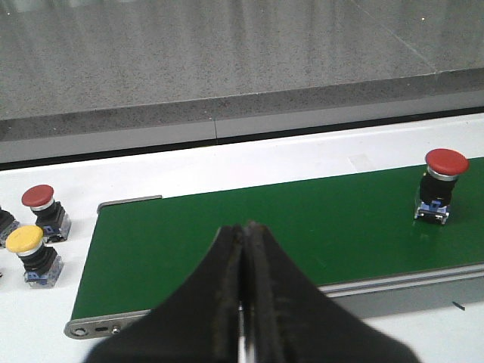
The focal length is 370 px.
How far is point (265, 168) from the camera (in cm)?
60.2
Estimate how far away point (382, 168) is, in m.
0.589
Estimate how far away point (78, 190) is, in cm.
58.6
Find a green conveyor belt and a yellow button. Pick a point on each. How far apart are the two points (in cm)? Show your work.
Green conveyor belt: at (346, 227), depth ≈ 40.5 cm
Yellow button: at (26, 237), depth ≈ 41.4 cm
Difference in the image plane ≈ 35.3 cm
Depth difference = 41.4 − 40.5 = 0.9 cm
Straight-line distance = √(difference in the image plane² + depth difference²) = √(35.3² + 0.9²) = 35.3 cm
